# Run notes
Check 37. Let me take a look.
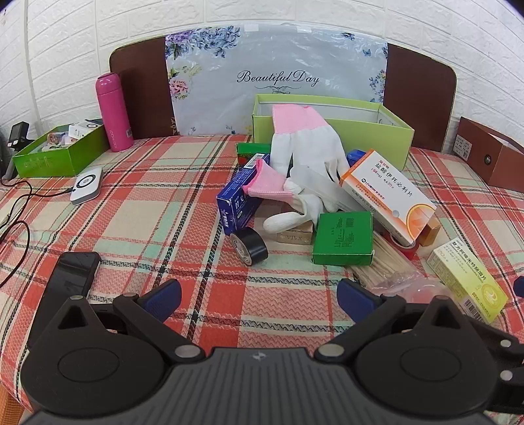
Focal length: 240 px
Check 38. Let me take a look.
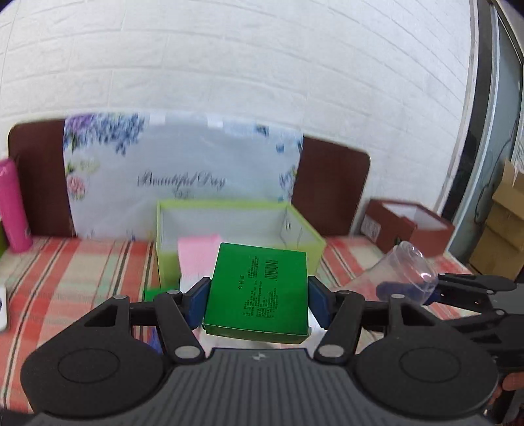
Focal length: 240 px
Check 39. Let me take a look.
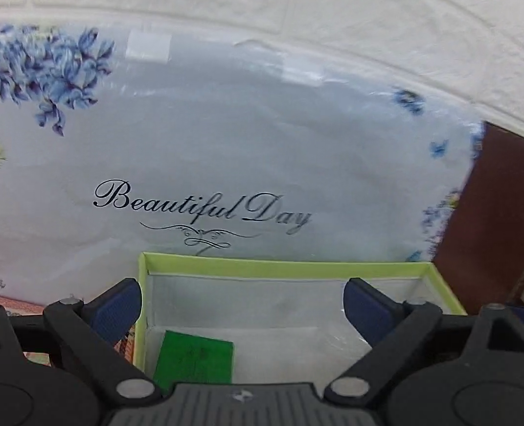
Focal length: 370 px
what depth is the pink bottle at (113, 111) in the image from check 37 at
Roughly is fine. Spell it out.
eighteen inches
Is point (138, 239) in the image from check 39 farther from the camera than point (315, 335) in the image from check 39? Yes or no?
no
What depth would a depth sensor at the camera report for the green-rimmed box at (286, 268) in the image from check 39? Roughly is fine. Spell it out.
twelve inches
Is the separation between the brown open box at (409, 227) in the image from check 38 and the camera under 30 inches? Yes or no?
yes
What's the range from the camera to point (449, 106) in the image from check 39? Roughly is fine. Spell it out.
eleven inches
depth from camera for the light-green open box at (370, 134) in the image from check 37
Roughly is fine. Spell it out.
fourteen inches
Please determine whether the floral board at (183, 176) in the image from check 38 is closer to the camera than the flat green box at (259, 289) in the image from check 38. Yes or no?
no
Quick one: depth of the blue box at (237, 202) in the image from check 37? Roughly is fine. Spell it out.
ten inches
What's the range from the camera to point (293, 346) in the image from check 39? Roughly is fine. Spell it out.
thirteen inches
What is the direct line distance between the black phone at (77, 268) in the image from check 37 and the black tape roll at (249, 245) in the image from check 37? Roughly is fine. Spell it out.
eight inches
